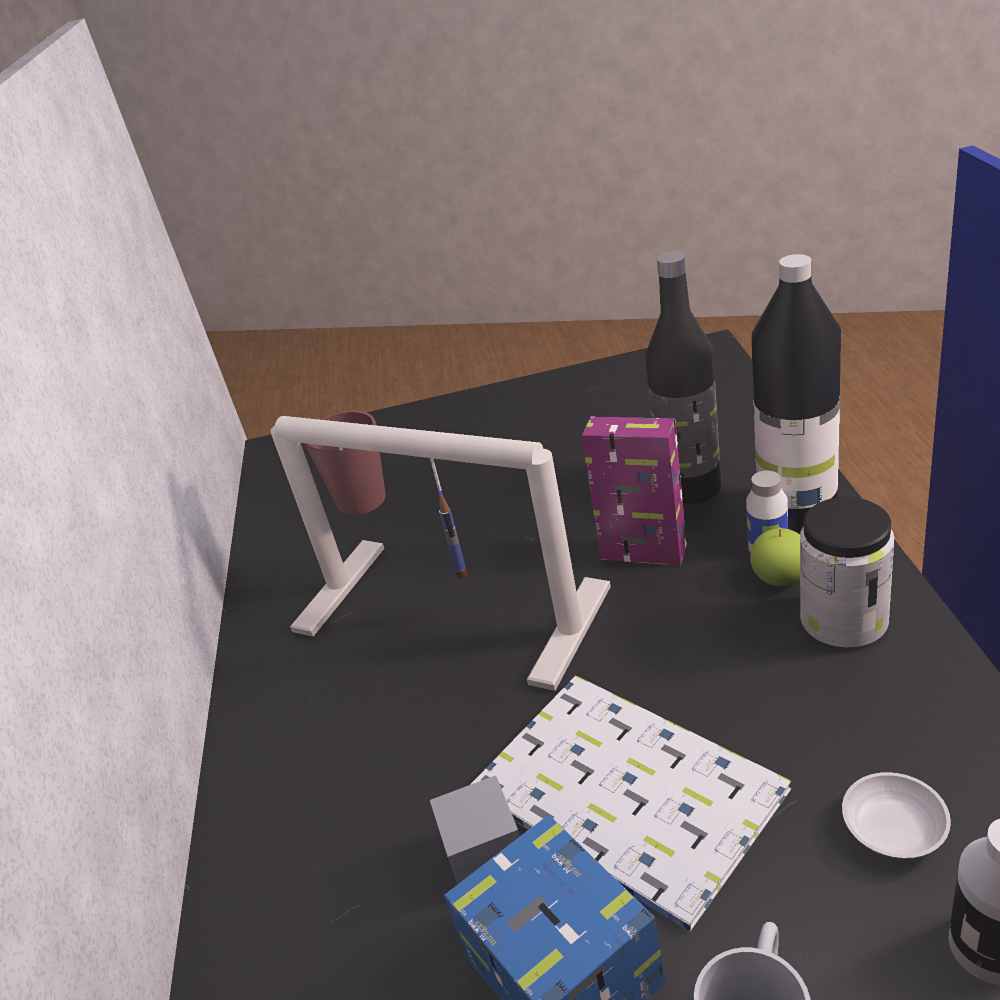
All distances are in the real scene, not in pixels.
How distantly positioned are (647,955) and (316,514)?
0.593m

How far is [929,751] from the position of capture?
859 mm

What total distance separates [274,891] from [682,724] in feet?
1.295

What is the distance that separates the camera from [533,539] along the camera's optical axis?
119.8 cm

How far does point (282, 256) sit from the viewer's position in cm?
381.4

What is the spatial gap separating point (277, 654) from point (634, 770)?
43.8cm

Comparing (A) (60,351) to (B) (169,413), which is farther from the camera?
(B) (169,413)

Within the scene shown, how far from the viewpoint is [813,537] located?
917 millimetres

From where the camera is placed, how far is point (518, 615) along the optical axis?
1.093 meters

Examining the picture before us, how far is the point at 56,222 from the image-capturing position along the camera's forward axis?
37.27 inches

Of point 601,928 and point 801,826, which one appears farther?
point 801,826

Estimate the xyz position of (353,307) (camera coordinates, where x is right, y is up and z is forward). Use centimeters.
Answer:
(-56.9, 74.7, 386.1)

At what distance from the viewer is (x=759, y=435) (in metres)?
1.073

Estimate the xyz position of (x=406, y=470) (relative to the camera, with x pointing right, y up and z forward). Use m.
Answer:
(-0.129, 0.041, 1.373)

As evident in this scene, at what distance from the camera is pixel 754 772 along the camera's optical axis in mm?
861

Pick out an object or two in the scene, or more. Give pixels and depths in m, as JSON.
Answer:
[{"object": "jar", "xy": [846, 571], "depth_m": 0.909}]

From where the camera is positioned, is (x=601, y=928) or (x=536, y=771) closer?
(x=601, y=928)

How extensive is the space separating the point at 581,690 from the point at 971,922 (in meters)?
0.395
